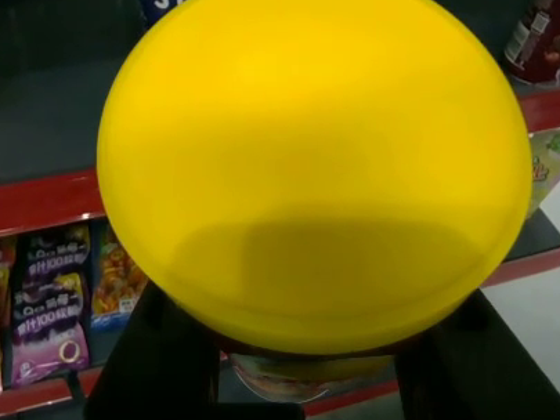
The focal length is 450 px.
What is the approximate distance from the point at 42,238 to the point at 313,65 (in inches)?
31.62

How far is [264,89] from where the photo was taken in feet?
0.211

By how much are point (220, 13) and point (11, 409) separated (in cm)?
75.5

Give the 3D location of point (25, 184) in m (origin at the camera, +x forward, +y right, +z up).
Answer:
(0.341, -0.193, 0.019)

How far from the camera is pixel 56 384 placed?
641 mm

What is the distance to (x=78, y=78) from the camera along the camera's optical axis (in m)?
0.422

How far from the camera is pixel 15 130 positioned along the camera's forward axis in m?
0.376

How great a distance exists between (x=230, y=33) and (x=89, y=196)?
1.058ft

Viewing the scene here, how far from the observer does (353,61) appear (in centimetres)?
6.6

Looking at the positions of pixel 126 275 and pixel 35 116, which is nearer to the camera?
pixel 35 116

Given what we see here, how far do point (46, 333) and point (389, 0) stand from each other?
72.7 cm

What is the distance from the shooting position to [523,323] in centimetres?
139.1

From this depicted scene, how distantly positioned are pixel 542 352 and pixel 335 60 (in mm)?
1554

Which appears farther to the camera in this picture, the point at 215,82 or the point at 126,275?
the point at 126,275

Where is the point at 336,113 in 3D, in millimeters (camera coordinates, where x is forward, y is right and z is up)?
(63, 8, 13)

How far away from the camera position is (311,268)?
0.056 metres

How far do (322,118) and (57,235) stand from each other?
0.795 m

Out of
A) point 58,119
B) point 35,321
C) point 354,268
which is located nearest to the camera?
point 354,268

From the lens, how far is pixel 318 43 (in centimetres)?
6.7

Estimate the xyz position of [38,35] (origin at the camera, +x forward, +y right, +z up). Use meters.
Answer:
(0.464, -0.251, 0.182)

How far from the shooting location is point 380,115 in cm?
6.2

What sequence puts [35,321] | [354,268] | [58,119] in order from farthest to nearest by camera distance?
[35,321]
[58,119]
[354,268]
